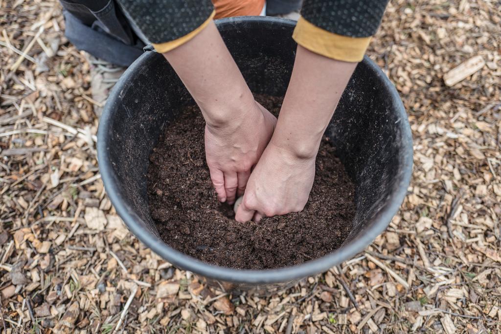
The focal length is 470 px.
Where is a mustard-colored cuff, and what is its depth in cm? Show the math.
Pixel: (330, 42)
Opposite edges: (294, 32), (364, 54)
Size in the image = √((364 - 294)² + (54 - 32)²) = 73 px
Physical size ≈ 7.7 cm
Depth = focal length × physical size / size in the image = 470 × 7.7 / 73 = 49.6 cm
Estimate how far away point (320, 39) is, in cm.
49.1
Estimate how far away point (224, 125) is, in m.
0.60
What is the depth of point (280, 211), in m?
0.66
